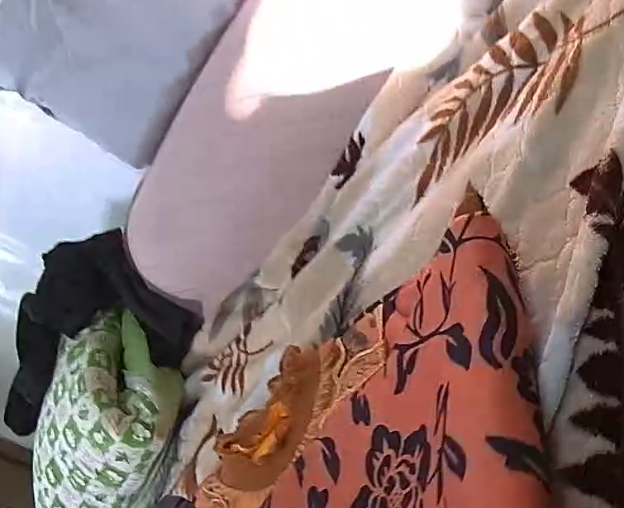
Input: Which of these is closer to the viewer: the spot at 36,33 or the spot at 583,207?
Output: The spot at 583,207.
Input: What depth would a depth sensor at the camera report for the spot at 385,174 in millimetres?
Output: 406 mm.
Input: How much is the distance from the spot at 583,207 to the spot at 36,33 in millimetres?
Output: 711 mm.
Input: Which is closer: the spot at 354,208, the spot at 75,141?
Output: The spot at 354,208.
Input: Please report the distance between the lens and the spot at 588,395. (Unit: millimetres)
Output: 164 mm.
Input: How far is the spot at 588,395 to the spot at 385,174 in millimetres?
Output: 271 mm.
